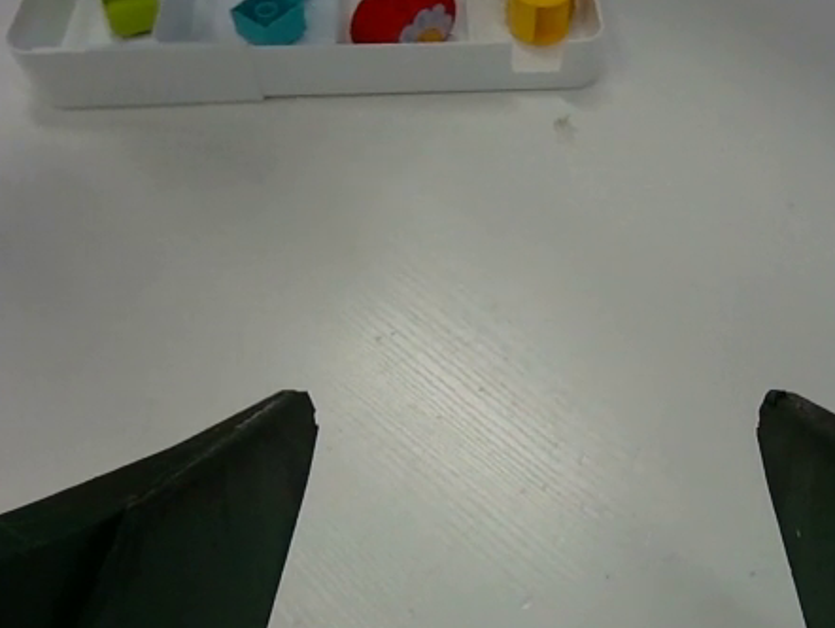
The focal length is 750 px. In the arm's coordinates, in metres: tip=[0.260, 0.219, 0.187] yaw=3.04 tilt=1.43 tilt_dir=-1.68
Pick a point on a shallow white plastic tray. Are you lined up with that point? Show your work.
Shallow white plastic tray: at (191, 59)
Where the gripper would land, going straight down: (513, 600)
Gap right in the picture ≈ -0.189 m
Gap up in the picture ≈ 0.277 m
Picture right, in the arm's axes = (cos(yaw), sin(yaw)) = (cos(3.04), sin(3.04)) = (-0.995, 0.101)
Picture up, in the arm's axes = (-sin(yaw), cos(yaw)) = (-0.101, -0.995)
Move = gap right · picture right + gap up · picture up = -0.189 · (-0.995, 0.101) + 0.277 · (-0.101, -0.995) = (0.160, -0.295) m
Goal = tip + move = (0.260, 0.219) + (0.160, -0.295) = (0.420, -0.076) m
Distance to move = √(0.160² + (-0.295)²) = 0.336 m
Lined up (within 0.02 m)? 0.336 ≥ 0.02, so no
